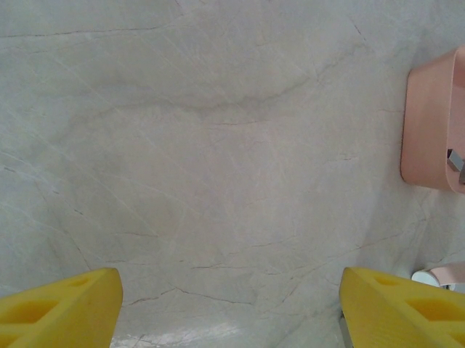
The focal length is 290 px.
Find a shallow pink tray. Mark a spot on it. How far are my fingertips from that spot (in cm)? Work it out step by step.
Where the fingertips would meet: pixel (230, 282), depth ≈ 9.3 cm
Shallow pink tray: pixel (434, 104), depth ≈ 24.5 cm
Ahead = object depth - fingertip depth = 24.5 - 9.3 = 15.2 cm
Right of the fingertips ≈ 17.8 cm
Down from the fingertips ≈ -9.6 cm
Distance = sqrt(ahead^2 + right^2 + down^2) = sqrt(15.2^2 + 17.8^2 + (-9.6)^2) = 25.3 cm
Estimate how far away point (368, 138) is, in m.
0.26
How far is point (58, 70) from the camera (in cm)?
15.4
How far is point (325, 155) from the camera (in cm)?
23.5
